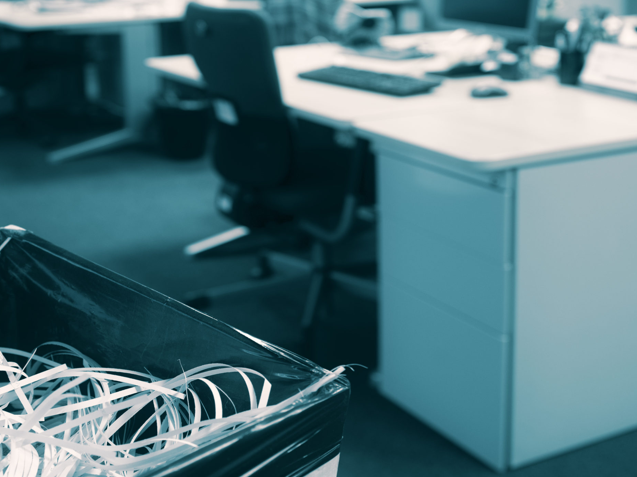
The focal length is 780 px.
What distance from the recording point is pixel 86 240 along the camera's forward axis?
290 cm

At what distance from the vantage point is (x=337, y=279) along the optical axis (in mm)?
2270

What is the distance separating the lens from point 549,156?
1409 millimetres

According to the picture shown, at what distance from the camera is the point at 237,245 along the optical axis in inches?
103

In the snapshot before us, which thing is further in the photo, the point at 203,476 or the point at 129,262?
the point at 129,262

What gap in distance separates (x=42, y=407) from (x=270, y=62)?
136 centimetres

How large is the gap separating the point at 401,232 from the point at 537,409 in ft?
1.49

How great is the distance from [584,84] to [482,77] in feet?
1.07

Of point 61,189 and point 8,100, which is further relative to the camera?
point 8,100

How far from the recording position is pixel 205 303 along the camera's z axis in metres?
2.29

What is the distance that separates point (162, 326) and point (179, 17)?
3.54 m

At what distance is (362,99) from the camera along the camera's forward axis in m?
1.94

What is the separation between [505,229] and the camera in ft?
4.70

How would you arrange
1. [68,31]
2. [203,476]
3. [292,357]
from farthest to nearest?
[68,31] → [292,357] → [203,476]

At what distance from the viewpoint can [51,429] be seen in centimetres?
56

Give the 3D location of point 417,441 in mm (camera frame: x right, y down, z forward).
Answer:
(215, 442, 1711)

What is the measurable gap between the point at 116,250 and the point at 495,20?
151 centimetres

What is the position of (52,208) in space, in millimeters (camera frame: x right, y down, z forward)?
(-1134, -127, 3268)

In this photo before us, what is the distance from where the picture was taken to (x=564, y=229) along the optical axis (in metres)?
1.49

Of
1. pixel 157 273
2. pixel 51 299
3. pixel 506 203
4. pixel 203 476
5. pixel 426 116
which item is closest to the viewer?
pixel 203 476

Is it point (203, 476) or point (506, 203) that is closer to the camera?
point (203, 476)

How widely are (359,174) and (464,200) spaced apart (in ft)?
1.38

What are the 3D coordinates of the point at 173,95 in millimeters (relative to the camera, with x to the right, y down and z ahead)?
(-803, -790, 4269)
